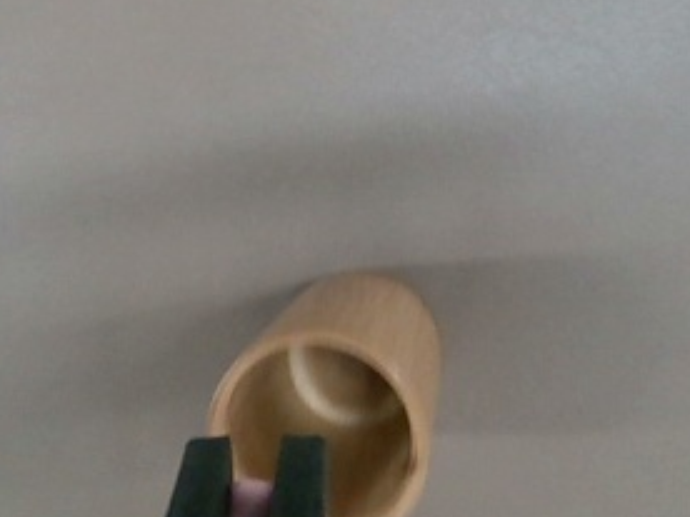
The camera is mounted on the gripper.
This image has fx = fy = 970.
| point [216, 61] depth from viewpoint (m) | 0.465 |
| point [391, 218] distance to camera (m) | 0.468 |
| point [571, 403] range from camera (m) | 0.473 |
